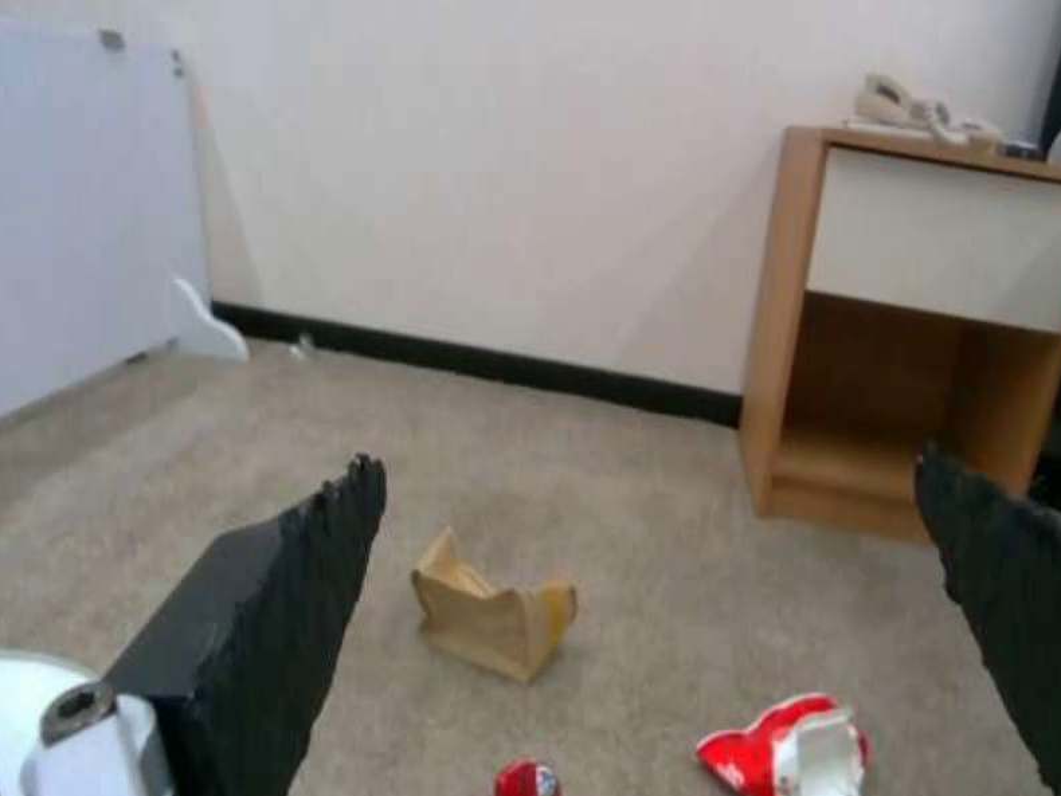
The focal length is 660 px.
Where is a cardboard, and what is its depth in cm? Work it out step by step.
Pixel: (494, 618)
Opposite edges: (411, 574), (562, 642)
Span in pixels = sqrt((562 - 411)^2 + (642 - 574)^2) = 166 px
Real span: about 16.8 cm
Distance = focal length * real span / span in pixels = 660 * 16.8 / 166 = 66.8 cm
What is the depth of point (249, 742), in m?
0.079
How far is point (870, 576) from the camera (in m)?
0.965
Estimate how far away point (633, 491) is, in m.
1.080
